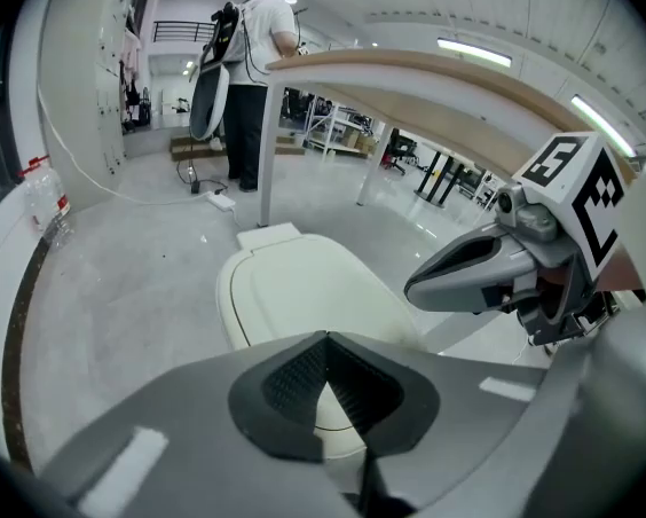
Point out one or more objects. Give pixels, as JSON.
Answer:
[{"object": "person", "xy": [261, 61]}, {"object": "closed lid", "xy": [304, 285]}]

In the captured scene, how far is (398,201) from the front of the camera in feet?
6.070

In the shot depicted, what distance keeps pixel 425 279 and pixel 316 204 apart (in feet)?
3.972

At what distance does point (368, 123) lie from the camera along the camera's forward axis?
2.898 meters

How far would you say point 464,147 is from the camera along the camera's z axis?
0.706m

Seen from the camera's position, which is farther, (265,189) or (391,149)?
(391,149)

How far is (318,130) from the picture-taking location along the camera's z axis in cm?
296.8

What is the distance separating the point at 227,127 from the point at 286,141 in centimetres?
173.7

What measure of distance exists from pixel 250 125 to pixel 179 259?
0.912m

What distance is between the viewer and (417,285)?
133 mm

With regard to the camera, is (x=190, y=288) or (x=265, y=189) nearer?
(x=190, y=288)

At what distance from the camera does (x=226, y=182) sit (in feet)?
3.910

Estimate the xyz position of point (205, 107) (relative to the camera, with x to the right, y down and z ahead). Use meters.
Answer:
(-0.708, -0.893, 0.692)

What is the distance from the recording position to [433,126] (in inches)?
25.06

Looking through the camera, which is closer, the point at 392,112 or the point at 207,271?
the point at 207,271

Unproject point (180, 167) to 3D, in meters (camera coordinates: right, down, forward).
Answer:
(-1.364, -0.847, 1.242)

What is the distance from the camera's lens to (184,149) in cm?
138.5

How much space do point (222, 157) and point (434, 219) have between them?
8.323ft
